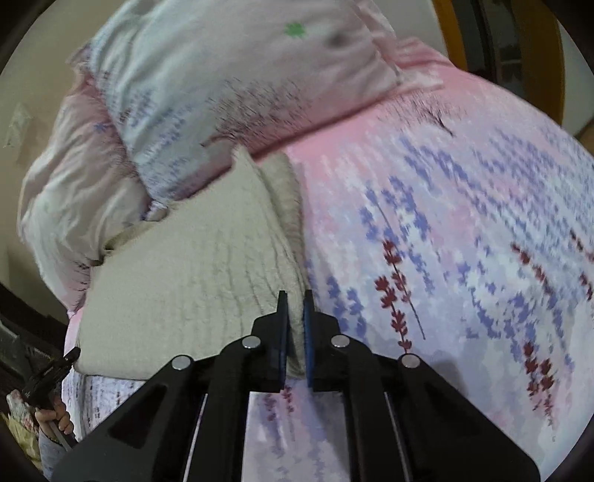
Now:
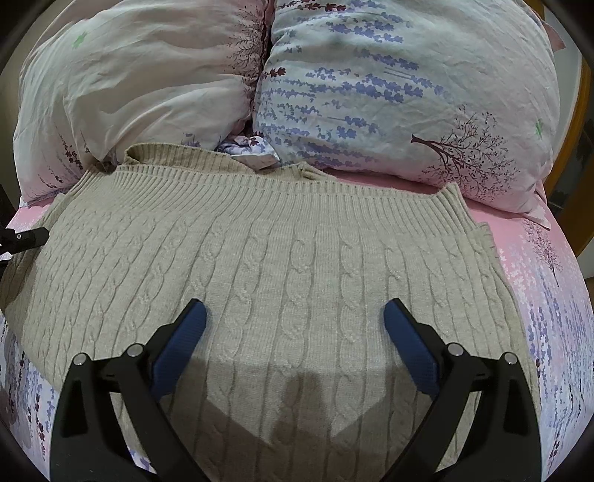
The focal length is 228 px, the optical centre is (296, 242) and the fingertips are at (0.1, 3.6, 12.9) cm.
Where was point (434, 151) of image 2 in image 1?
[222, 140]
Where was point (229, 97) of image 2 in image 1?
[129, 190]
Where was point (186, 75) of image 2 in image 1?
[104, 195]
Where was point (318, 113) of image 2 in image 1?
[160, 173]
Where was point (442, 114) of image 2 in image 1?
[203, 116]
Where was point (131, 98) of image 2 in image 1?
[89, 222]
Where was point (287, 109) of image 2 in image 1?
[150, 181]
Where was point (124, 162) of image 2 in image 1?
[106, 254]
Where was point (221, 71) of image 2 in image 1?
[117, 180]
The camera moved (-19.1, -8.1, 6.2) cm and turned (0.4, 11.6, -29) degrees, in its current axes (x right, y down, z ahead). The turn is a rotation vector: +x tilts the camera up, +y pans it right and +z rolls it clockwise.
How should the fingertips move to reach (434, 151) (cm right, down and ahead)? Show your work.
In image 1: (222, 140)
Lens distortion: too large to triangulate
Depth: about 16.8 cm
Right of the camera: about 12.6 cm
Down from the camera: about -8.3 cm
From the fingertips = (right, down, depth) - fingertips = (12.6, -8.3, 16.8) - (0.1, 3.6, 12.9) = (12.5, -11.9, 3.9) cm
Between the fingers? no
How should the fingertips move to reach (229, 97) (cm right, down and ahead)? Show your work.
In image 1: (129, 190)
Lens distortion: too large to triangulate
Depth: about 18.3 cm
Right of the camera: about -6.6 cm
Down from the camera: about -14.2 cm
From the fingertips = (right, down, depth) - fingertips = (-6.6, -14.2, 18.3) - (0.1, 3.6, 12.9) = (-6.7, -17.8, 5.4) cm
Between the fingers? no
